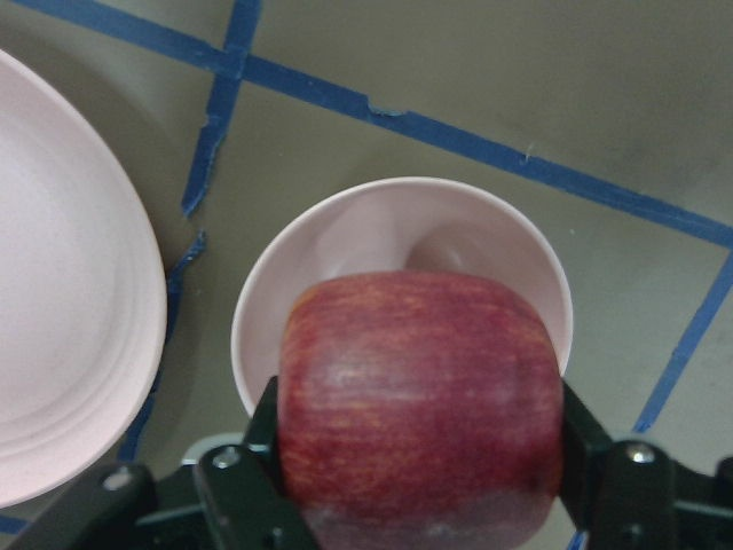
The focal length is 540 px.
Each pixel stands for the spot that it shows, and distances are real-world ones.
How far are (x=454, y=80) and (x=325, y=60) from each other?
0.051m

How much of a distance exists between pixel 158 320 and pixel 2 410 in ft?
0.314

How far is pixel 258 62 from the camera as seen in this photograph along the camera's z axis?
20.5 cm

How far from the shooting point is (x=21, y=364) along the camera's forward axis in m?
0.230

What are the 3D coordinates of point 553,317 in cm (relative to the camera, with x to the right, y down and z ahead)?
(6.5, 1.7, 19.7)

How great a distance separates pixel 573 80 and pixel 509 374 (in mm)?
150

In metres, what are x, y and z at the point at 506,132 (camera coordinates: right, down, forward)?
(0.054, -0.058, 0.222)

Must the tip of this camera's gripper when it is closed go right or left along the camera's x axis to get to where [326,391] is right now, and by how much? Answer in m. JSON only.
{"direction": "left", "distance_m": 0.022}

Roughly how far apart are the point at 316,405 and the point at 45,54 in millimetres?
175

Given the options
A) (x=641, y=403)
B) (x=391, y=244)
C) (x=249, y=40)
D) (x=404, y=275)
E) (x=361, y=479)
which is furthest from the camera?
(x=641, y=403)

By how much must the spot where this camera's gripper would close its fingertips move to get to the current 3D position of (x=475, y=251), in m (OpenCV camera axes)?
(0.031, -0.048, 0.069)

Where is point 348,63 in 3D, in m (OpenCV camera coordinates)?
(-0.010, -0.081, 0.208)

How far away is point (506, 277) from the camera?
22.3 centimetres

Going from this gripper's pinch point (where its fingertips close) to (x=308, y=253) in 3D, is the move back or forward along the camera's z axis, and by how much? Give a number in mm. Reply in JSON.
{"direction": "forward", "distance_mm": 59}

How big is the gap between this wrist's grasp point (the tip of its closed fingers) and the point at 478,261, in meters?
0.090

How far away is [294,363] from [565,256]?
0.159 metres

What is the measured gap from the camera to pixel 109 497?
9.4 cm

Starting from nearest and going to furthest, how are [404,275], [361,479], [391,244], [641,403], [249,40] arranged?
[361,479], [404,275], [249,40], [391,244], [641,403]

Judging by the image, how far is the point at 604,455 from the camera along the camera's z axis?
109mm

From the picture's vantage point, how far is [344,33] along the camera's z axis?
0.672 feet

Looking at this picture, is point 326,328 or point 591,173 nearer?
point 326,328

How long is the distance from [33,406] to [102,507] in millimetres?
178

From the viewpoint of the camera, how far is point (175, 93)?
20.6cm

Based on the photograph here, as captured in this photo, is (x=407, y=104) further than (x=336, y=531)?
Yes

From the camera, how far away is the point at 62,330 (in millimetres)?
227

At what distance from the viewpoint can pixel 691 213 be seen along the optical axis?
9.47 inches

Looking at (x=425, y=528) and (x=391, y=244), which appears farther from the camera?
(x=391, y=244)
